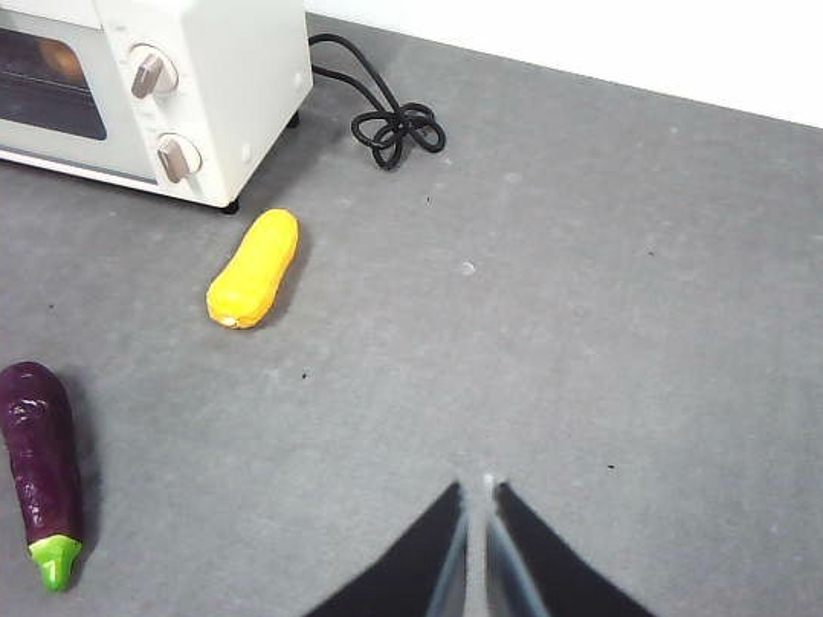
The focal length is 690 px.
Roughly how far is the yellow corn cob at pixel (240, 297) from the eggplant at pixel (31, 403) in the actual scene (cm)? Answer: The direct distance between the yellow corn cob at pixel (240, 297) and the eggplant at pixel (31, 403) works out to 15.6 cm.
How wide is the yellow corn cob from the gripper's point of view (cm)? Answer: The real-world width of the yellow corn cob is close to 4.1 cm.
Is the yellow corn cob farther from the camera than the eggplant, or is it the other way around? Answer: Between the yellow corn cob and the eggplant, the more distant from the lens is the yellow corn cob.
